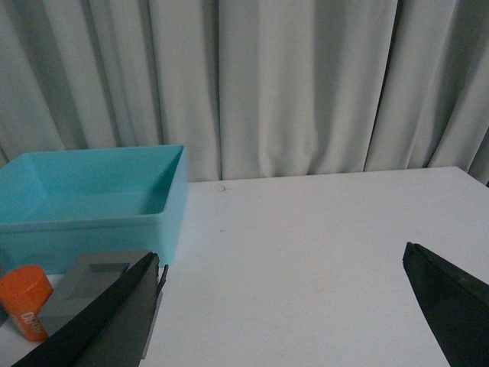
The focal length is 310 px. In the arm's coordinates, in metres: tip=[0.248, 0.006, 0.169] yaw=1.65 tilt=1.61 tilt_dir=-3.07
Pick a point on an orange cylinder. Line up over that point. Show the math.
Orange cylinder: pixel (26, 288)
Where the gripper would land: below the image
Error right in the image ≈ -0.252 m
Error up in the image ≈ 0.160 m
Image right, in the arm's axes = (cos(yaw), sin(yaw)) = (cos(1.65), sin(1.65)) = (-0.079, 0.997)
Image up, in the arm's axes = (-sin(yaw), cos(yaw)) = (-0.997, -0.079)
Move = error right · image right + error up · image up = -0.252 · (-0.079, 0.997) + 0.160 · (-0.997, -0.079) = (-0.140, -0.264) m
Goal = tip + move = (0.248, 0.006) + (-0.140, -0.264) = (0.108, -0.258) m
Length of the move = √((-0.140)² + (-0.264)²) = 0.299 m
Already lined up (within 0.02 m)? 0.299 ≥ 0.02, so no
